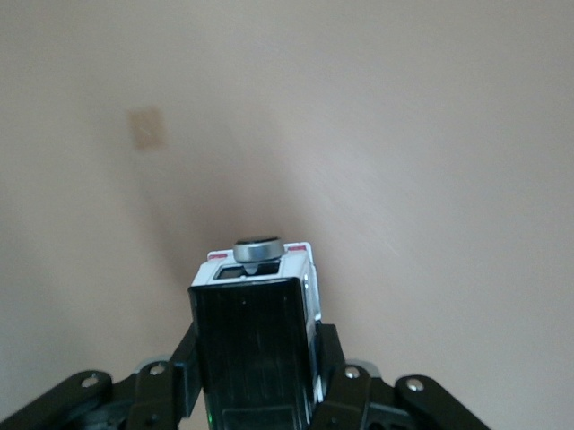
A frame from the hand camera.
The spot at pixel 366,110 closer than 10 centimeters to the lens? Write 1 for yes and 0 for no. 0
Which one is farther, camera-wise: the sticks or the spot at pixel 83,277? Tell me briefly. No sticks in view, so I can't say.
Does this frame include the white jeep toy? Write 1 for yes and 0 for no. 1
